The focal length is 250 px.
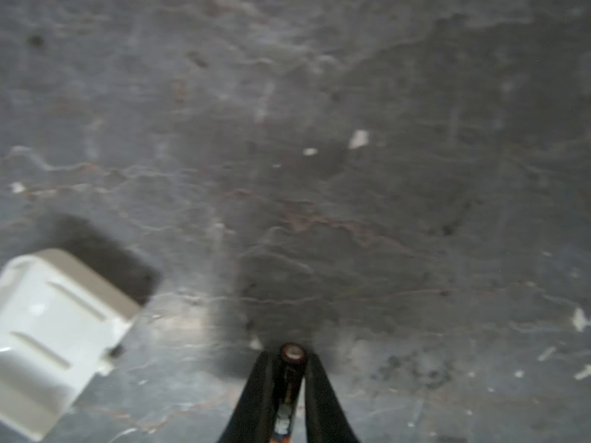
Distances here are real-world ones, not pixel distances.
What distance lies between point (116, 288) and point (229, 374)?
51mm

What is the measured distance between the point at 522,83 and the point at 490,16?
22 mm

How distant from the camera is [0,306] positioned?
0.07 metres

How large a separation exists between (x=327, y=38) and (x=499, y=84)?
2.28 inches

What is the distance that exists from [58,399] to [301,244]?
4.18 inches

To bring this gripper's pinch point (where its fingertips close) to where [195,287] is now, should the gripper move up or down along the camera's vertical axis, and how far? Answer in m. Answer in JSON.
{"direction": "up", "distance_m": 0.029}

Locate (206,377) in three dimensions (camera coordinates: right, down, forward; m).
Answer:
(-0.035, 0.057, 0.095)

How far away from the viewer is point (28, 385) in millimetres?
87

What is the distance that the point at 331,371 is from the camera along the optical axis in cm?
9.8

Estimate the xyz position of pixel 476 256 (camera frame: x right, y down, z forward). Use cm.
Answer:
(6.6, 1.2, 9.3)

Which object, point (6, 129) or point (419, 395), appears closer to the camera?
point (6, 129)

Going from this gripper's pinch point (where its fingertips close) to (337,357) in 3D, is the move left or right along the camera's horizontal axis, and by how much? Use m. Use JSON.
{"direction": "right", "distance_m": 0.020}

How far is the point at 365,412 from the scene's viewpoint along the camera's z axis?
103 millimetres

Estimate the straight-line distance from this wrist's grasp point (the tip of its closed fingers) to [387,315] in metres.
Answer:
0.04

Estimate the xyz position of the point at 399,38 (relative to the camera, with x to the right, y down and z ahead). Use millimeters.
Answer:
(32, -53, 78)

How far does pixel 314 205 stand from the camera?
0.09 m

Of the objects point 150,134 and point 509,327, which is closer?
point 150,134

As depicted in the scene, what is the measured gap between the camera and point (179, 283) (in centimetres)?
8.7

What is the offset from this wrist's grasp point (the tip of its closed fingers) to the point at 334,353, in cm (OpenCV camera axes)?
(1.8, -0.3, 0.3)

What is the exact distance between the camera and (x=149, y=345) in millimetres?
91

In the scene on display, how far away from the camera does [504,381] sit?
10.4 cm

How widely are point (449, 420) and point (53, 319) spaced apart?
0.514 feet

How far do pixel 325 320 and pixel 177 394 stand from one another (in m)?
0.06

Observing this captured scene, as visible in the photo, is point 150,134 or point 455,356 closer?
point 150,134

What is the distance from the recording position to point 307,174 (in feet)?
0.27
